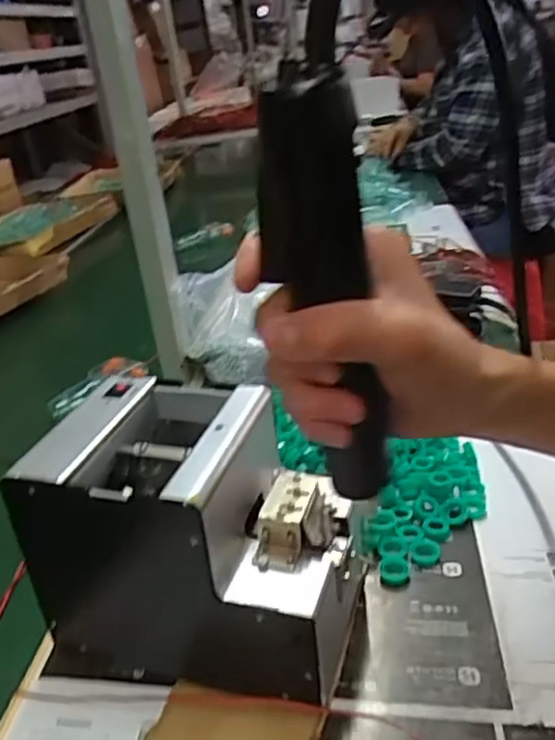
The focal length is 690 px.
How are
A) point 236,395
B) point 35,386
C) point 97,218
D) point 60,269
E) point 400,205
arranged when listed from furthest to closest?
point 97,218, point 400,205, point 60,269, point 35,386, point 236,395

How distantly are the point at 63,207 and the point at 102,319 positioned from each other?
46.7 centimetres

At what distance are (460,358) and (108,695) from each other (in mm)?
294

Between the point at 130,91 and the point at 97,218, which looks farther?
the point at 97,218

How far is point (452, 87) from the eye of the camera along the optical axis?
1683 millimetres

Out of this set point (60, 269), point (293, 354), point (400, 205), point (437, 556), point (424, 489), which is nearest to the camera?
point (293, 354)

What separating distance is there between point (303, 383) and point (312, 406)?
0.46 inches

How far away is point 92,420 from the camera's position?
438 mm

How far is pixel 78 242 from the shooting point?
1.569 meters

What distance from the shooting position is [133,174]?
2.230 feet

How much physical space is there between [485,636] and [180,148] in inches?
77.13

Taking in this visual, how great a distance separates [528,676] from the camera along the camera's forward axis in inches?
16.49

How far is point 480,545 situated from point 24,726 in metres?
0.336

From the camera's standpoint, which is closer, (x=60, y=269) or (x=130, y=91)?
(x=130, y=91)

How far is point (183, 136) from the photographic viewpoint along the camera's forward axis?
2278mm

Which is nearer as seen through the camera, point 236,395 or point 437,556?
point 236,395

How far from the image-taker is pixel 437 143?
171.2cm

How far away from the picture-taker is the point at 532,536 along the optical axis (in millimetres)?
522

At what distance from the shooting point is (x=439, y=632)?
45.3 centimetres

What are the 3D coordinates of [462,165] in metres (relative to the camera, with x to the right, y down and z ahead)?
(0.450, -0.498, 1.730)

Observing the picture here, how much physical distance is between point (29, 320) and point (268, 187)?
3.280 ft

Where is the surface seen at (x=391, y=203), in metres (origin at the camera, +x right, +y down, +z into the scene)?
(0.227, -0.333, 1.408)

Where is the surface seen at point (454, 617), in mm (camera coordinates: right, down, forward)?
(117, 165, 464)
